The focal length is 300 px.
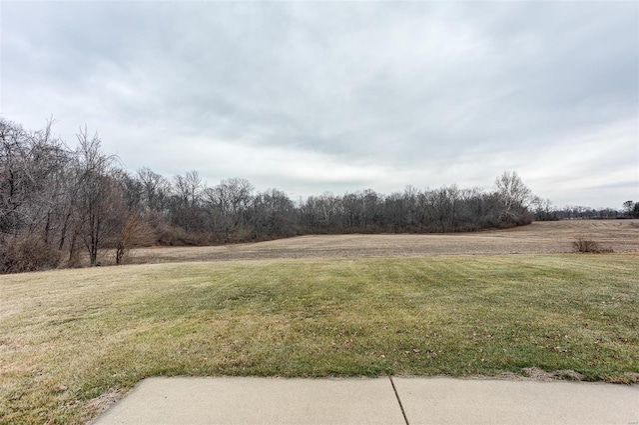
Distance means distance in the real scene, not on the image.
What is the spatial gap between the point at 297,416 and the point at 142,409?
140 centimetres

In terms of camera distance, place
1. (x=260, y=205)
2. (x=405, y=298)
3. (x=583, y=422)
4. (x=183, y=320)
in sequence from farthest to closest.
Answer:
(x=260, y=205), (x=405, y=298), (x=183, y=320), (x=583, y=422)

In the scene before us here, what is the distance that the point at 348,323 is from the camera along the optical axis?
4.91 m

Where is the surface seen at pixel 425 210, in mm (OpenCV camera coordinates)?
(26673, -501, 75500)

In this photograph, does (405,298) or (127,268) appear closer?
(405,298)

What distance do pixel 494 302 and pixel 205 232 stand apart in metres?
59.9

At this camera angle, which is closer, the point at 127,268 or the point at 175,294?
the point at 175,294

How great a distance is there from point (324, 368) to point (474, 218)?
249ft

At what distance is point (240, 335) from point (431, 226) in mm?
72115

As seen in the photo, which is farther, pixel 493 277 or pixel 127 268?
pixel 127 268

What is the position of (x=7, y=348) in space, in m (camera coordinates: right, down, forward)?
(-4.27, 1.86, 4.12)

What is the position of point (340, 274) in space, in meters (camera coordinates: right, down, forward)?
(0.71, 2.04, 9.94)

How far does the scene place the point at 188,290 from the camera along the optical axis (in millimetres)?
7746

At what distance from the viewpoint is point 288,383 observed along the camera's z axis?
3.07 metres

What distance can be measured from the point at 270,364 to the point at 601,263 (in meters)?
13.9

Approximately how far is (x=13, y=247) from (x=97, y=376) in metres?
17.6

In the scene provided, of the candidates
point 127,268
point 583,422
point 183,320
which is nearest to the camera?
point 583,422

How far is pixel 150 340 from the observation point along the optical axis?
4238 millimetres

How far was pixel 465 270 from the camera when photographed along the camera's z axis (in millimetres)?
10219

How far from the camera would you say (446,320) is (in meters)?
4.93

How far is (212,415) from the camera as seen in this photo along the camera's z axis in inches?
101

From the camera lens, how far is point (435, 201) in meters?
76.8

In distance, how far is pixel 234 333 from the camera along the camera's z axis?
14.8 ft
